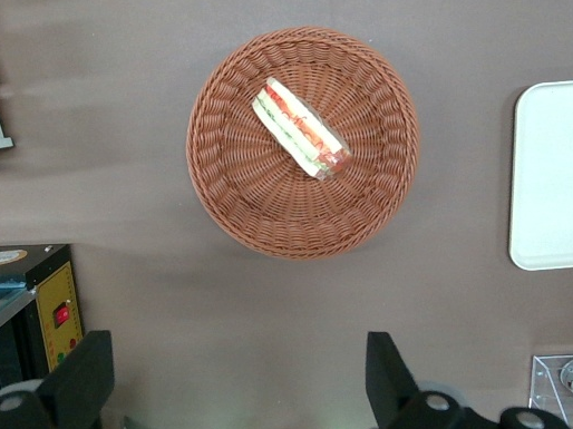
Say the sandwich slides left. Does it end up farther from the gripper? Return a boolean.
false
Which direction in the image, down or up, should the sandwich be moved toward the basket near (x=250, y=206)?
down
